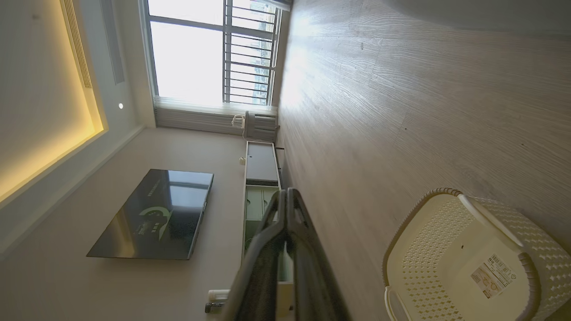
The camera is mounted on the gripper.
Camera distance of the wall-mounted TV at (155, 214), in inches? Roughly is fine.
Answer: 81 in
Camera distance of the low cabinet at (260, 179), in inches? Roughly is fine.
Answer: 83 in
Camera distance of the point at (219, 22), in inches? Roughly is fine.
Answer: 138 in
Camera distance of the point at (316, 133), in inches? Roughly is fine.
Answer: 63 in
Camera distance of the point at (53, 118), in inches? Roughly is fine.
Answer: 94 in
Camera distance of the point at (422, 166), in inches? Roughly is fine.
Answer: 25 in
